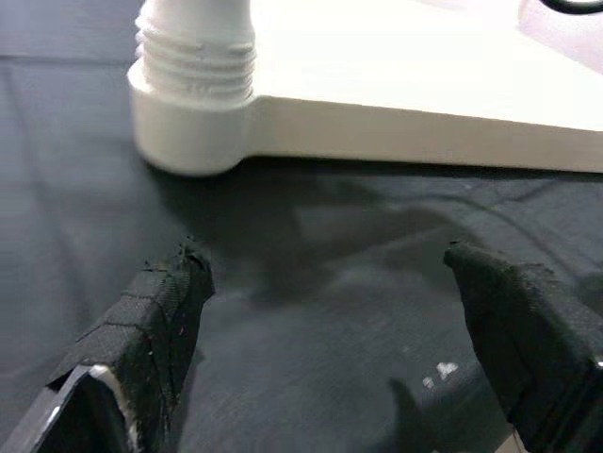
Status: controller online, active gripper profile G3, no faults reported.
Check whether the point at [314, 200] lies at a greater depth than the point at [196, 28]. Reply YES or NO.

YES

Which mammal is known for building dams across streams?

The beaver.

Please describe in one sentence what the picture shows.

Two black, tape-wrapped gripper fingers are positioned over a dark surface, in front of a white flat panel with a ridged cylindrical post at its corner.

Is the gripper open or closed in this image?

The gripper is open.

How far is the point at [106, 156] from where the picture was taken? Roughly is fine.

about 0.18 m

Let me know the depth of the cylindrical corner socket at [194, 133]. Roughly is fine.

about 0.17 m

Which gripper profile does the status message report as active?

The active gripper profile is G3.

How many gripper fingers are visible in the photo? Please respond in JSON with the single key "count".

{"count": 2}

